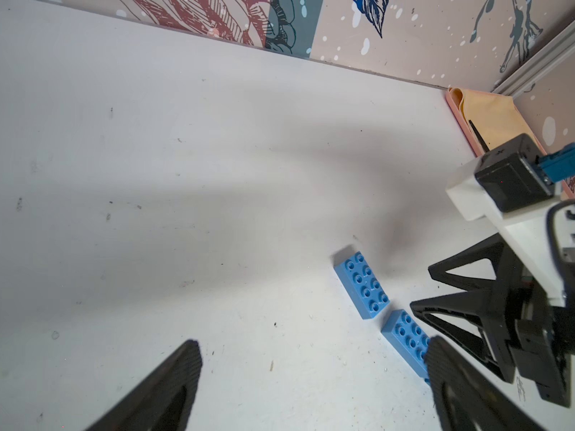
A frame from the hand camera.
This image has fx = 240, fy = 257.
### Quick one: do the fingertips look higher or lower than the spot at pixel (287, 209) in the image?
Lower.

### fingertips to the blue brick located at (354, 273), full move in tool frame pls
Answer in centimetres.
Right: 4.7 centimeters, down: 8.7 centimeters and forward: 14.4 centimeters.

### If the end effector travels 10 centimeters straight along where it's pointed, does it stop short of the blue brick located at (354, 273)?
Yes.

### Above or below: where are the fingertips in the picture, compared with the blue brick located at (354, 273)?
Below.

